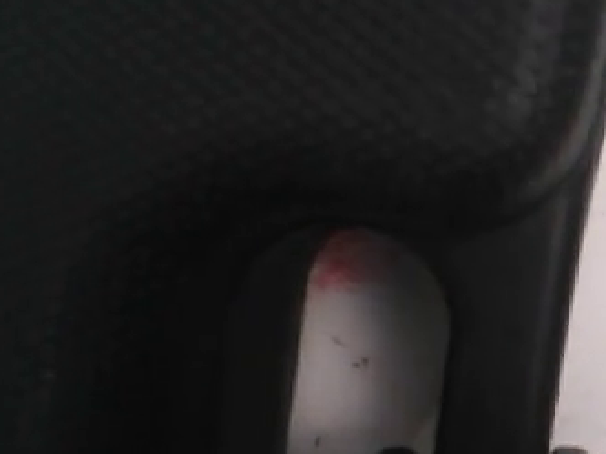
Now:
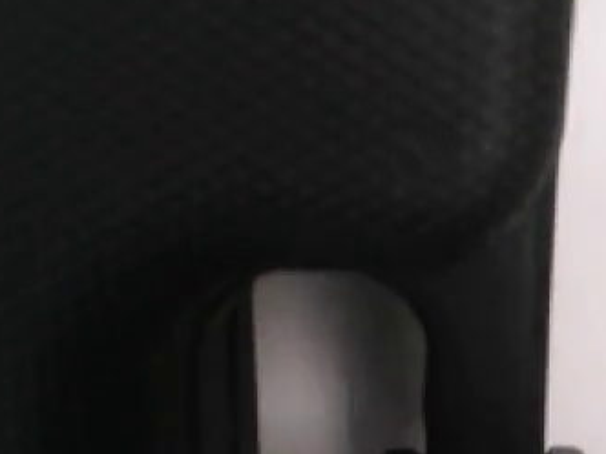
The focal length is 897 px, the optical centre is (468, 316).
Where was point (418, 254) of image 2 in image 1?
moved
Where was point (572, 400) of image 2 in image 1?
out of view
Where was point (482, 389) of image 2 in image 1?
moved
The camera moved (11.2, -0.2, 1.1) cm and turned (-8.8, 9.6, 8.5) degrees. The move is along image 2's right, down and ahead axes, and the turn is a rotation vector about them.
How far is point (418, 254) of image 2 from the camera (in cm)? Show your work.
Match in image 1: it moved, so can't triangulate
Estimated depth ≈ 8.9 cm
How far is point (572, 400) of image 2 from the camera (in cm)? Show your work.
Match in image 1: out of view, so can't triangulate
Estimated depth ≈ 15.2 cm
